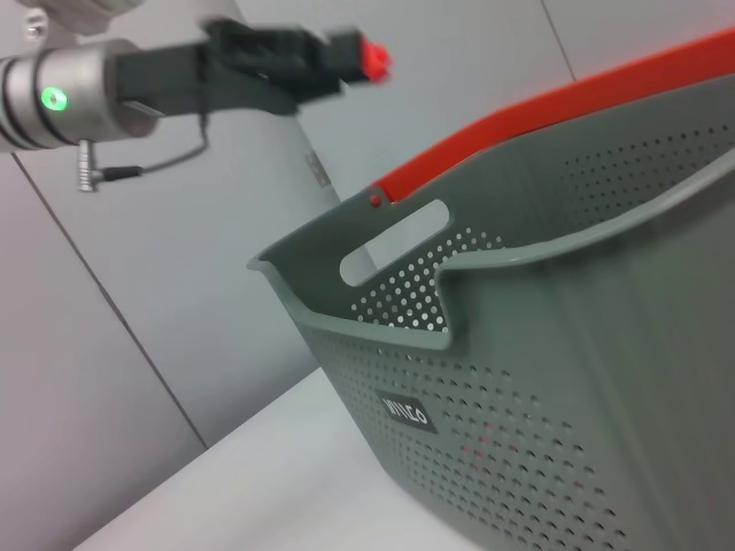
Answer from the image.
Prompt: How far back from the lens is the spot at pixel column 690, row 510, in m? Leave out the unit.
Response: 0.247

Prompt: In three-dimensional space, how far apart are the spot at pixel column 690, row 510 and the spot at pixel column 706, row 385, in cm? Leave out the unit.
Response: 4.9

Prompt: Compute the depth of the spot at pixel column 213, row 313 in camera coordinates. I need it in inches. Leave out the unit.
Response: 32.4

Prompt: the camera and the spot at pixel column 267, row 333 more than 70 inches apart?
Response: no

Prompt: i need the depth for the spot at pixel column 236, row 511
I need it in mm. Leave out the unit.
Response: 610

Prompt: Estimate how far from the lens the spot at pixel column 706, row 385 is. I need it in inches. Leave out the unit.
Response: 9.1

